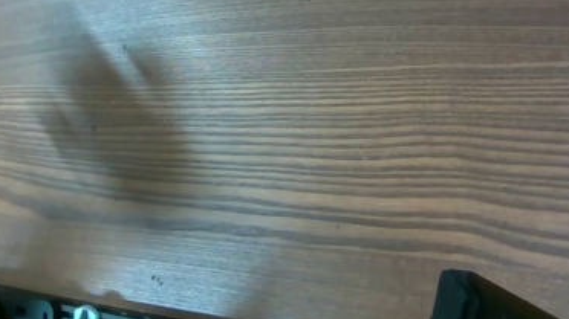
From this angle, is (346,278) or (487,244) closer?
(487,244)

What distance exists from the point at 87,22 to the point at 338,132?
0.958 ft

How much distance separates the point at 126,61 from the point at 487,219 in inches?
13.84

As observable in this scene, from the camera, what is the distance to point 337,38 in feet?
1.39

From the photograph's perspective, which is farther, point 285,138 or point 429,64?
point 285,138

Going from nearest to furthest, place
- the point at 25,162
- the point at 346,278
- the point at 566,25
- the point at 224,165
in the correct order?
the point at 566,25
the point at 346,278
the point at 224,165
the point at 25,162

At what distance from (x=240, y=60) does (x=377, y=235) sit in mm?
191

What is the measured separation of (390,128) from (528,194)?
10.5cm

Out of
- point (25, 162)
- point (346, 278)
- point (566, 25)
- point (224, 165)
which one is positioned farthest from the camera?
point (25, 162)

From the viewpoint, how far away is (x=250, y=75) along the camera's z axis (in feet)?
1.47

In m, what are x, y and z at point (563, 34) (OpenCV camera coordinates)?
(0.196, -0.091, 0.378)

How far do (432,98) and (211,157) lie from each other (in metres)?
0.20

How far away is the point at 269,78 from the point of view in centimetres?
44.2

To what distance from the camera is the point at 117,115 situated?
1.611 ft

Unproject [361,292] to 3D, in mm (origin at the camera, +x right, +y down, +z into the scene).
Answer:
(60, 106, 428)

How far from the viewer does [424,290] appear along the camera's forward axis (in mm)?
414

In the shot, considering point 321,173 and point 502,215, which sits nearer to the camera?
point 502,215

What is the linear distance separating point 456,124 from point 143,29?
0.30 meters

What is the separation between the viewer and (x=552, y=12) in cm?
37.9

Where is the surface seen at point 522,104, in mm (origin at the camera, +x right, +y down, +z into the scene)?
(171, -42, 388)

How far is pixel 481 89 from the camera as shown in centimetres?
39.5

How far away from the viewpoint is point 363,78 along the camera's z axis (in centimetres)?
41.9

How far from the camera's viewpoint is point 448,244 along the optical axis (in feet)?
1.34
